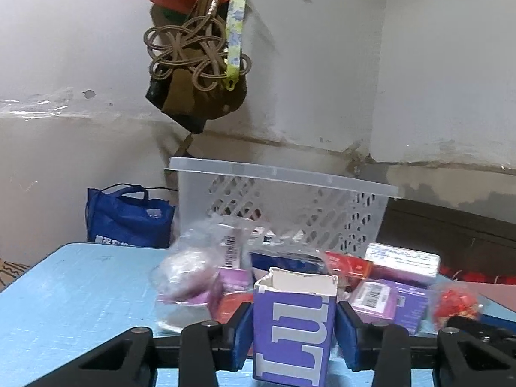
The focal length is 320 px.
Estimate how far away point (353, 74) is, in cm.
132.3
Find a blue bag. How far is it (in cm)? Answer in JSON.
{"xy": [118, 219], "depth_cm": 77.6}
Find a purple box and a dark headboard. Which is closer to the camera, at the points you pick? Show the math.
Purple box: pixel (294, 306), depth ≈ 13.7 cm
Dark headboard: pixel (471, 243), depth ≈ 99.9 cm
Compare the depths: 13.7 < 99.9
Answer: purple box
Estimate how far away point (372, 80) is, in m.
1.40
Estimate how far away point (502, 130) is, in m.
0.95
